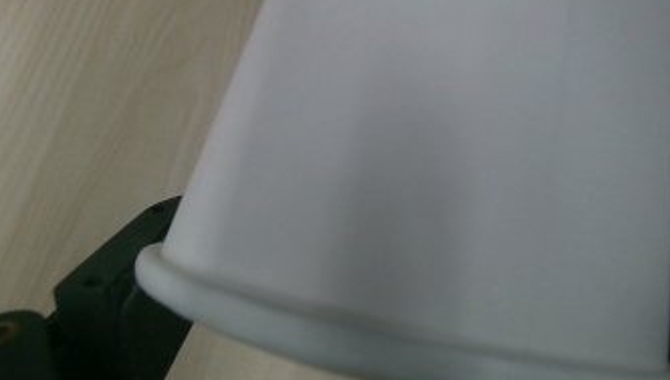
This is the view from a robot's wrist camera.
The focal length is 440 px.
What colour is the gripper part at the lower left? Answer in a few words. Black
Which is the far one, the surface at (109, 47) or the cup located at (440, 146)? surface at (109, 47)
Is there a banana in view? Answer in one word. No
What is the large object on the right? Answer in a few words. A paper cup
